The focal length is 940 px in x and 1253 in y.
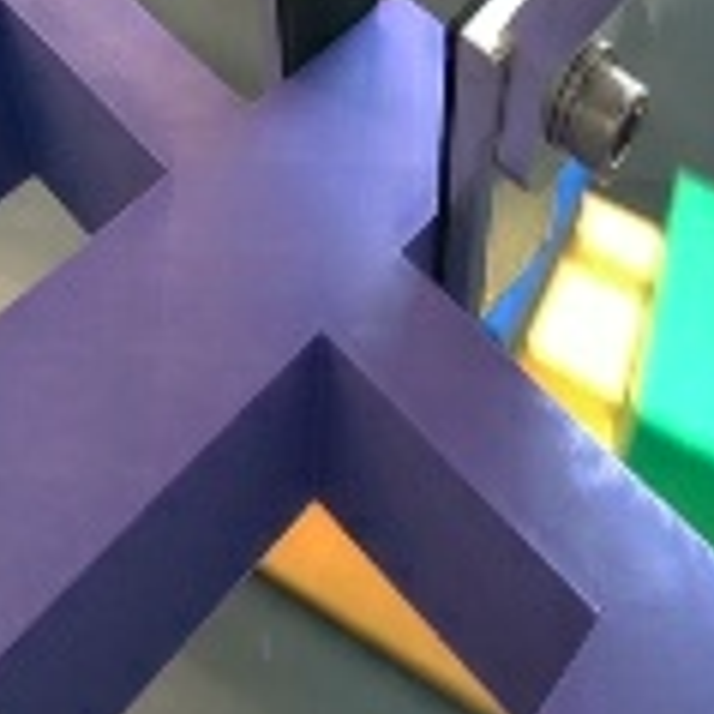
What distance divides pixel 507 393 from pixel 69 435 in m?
0.053

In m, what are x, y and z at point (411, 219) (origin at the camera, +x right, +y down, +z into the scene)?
(0.007, -0.014, 0.129)

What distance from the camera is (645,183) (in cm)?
51.2

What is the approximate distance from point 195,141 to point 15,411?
0.041 meters

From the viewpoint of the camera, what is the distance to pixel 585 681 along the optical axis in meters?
0.098

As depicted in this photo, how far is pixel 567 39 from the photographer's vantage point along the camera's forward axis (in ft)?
0.353

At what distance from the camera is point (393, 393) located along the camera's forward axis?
0.377 feet

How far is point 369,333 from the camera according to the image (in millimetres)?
119

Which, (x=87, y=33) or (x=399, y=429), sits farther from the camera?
(x=87, y=33)

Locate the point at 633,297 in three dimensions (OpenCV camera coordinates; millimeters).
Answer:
(120, -19, 407)

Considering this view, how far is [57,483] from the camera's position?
4.18 inches

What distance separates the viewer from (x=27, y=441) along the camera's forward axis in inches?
4.27

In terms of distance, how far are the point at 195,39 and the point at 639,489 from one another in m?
0.508

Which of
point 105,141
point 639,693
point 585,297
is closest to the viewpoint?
point 639,693

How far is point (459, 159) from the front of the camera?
121 mm

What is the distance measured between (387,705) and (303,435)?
0.506 feet

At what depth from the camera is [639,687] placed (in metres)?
0.098

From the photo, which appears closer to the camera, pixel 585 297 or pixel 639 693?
pixel 639 693

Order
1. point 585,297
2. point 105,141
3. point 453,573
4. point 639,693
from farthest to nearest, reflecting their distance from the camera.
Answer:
1. point 585,297
2. point 105,141
3. point 453,573
4. point 639,693

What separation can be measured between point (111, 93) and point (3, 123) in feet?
0.110

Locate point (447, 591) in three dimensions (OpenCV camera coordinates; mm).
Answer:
(12, 23, 123)

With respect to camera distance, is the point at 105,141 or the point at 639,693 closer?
the point at 639,693
